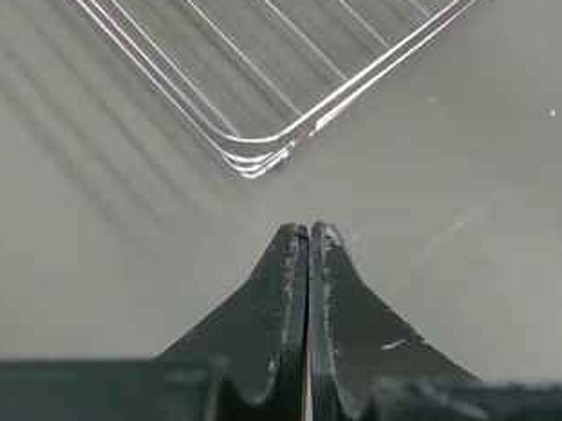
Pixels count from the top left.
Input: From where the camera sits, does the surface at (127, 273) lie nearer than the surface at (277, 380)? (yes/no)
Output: no
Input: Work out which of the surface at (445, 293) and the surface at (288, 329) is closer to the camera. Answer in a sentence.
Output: Weighing the surface at (445, 293) against the surface at (288, 329) for camera distance, the nearer is the surface at (288, 329).
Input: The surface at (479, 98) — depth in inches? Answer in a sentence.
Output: Along the camera's viewing axis, the surface at (479, 98) is 14.7 inches out.
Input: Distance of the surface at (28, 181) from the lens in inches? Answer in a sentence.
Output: Measured from the camera, the surface at (28, 181) is 14.2 inches away.
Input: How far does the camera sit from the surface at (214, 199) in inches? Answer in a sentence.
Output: From the viewpoint of this photo, the surface at (214, 199) is 14.1 inches away.
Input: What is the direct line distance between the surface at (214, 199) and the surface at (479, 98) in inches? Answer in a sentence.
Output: The surface at (214, 199) and the surface at (479, 98) sit about 6.0 inches from each other.
